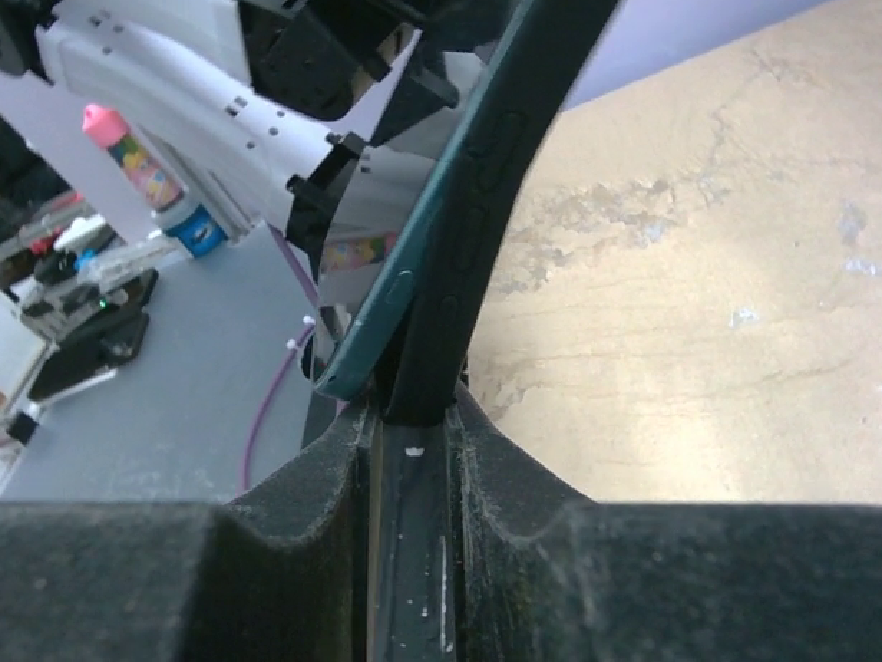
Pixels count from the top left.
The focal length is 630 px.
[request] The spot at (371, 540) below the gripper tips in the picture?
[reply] yes
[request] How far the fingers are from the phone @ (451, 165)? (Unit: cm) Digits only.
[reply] 6.9
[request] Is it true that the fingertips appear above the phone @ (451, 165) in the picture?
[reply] no
